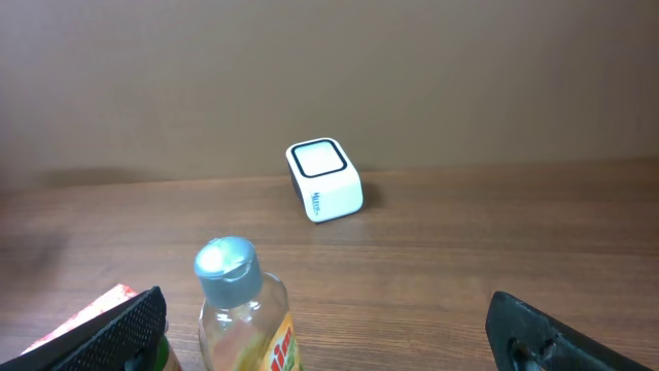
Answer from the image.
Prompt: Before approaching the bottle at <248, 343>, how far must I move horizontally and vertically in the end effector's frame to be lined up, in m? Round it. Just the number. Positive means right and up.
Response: [-0.04, -0.08]

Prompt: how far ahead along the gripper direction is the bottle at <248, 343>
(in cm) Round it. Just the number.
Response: 5

